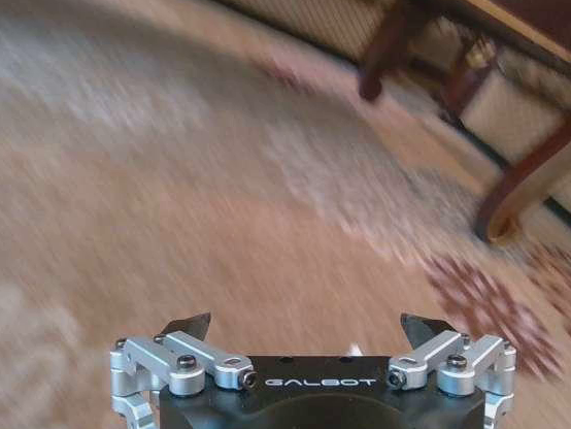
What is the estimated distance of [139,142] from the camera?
0.493 metres

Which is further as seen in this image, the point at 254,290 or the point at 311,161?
the point at 311,161

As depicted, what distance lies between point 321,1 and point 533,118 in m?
0.893

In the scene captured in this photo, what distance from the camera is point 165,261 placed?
0.356 m

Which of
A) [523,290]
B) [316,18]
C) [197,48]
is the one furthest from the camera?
[316,18]

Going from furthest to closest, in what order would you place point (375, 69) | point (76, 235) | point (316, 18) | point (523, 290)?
point (316, 18) → point (375, 69) → point (523, 290) → point (76, 235)

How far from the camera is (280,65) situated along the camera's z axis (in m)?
1.126

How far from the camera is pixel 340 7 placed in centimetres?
161.9

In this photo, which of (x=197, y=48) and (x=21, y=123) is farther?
(x=197, y=48)

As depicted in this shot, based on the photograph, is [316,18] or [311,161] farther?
[316,18]

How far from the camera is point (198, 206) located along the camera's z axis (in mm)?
441

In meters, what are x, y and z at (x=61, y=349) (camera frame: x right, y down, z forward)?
(-0.144, 0.087, 0.255)

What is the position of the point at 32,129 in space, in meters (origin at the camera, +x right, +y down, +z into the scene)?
(-0.264, -0.089, 0.422)

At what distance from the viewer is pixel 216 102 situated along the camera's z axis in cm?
70.2

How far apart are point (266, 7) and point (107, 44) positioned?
105.5cm

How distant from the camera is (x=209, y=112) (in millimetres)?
652

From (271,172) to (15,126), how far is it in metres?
0.309

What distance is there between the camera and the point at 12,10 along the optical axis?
0.631 metres

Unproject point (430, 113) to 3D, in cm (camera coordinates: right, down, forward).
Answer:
(58.4, -40.5, 163.2)

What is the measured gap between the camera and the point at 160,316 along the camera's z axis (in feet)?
1.011

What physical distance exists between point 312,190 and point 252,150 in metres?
0.111

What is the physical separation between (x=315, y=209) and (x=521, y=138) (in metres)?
1.083

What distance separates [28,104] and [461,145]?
4.251ft
